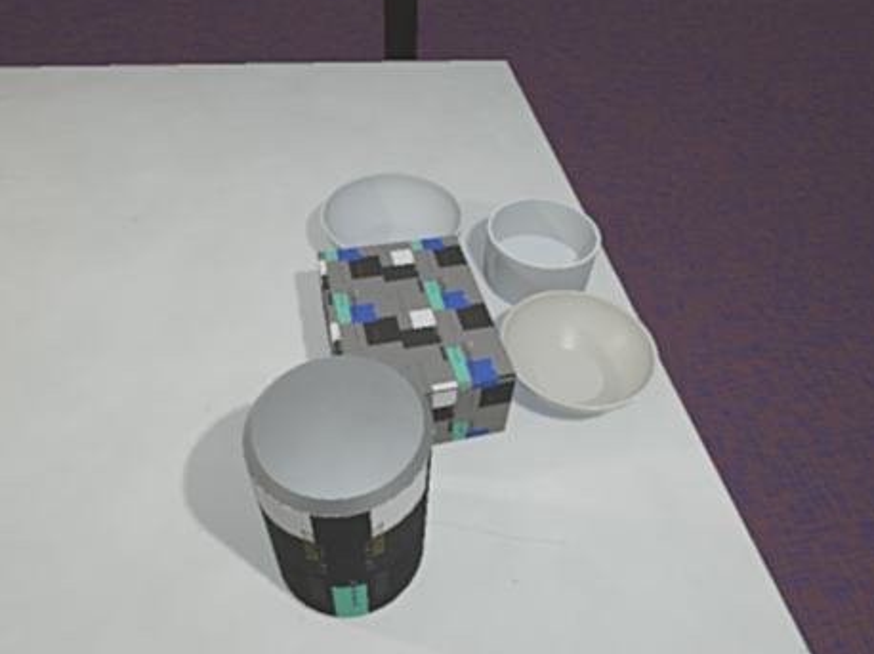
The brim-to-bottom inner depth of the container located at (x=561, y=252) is 3cm.
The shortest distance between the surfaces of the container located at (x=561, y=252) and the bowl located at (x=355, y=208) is 2cm.
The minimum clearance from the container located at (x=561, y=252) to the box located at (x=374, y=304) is 3cm.
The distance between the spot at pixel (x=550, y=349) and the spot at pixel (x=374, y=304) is 13cm.
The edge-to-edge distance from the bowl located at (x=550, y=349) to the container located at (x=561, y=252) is 1cm.
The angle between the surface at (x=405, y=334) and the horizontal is 0°.
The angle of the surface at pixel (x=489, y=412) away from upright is 0°.
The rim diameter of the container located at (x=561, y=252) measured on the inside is 8cm.
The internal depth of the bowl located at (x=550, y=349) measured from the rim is 3cm.
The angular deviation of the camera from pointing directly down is 43°.
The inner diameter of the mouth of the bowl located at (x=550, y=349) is 9cm.
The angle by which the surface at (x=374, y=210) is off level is 45°.
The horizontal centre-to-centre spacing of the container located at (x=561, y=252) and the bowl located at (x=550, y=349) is 10cm.
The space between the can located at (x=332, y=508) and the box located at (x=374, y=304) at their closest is 1cm.
